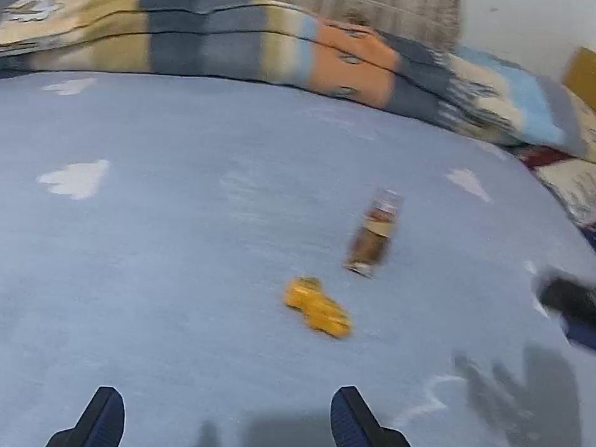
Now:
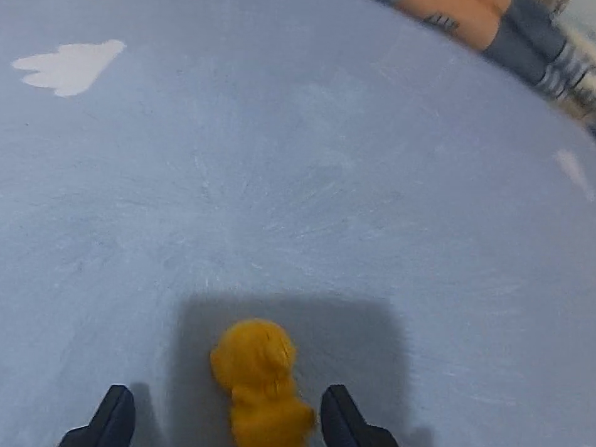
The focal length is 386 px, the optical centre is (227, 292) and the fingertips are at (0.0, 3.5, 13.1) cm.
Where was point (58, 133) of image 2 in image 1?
[79, 221]
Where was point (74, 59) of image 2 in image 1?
[80, 174]
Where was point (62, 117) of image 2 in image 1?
[79, 212]
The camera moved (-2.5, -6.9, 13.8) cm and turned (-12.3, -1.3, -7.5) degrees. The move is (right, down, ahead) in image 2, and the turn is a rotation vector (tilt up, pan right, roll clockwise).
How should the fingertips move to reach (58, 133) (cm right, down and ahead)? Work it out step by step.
Same point in image 1: (79, 221)
Lens distortion: too large to triangulate
Depth: about 18.1 cm
Right of the camera: about -9.1 cm
Down from the camera: about -8.6 cm
From the fingertips = (right, down, depth) - fingertips = (-9.1, -8.6, 18.1) - (0.0, 3.5, 13.1) = (-9.1, -12.1, 5.0) cm
Is that point where the fingertips would close? no
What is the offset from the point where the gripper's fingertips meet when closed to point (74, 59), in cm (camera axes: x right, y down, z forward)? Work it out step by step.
Same point in image 1: (80, 174)
Lens distortion: too large to triangulate
Depth: about 21.6 cm
Right of the camera: about -10.6 cm
Down from the camera: about -16.1 cm
From the fingertips = (right, down, depth) - fingertips = (-10.6, -16.1, 21.6) - (0.0, 3.5, 13.1) = (-10.6, -19.6, 8.5) cm
Is that point where the fingertips would close? no
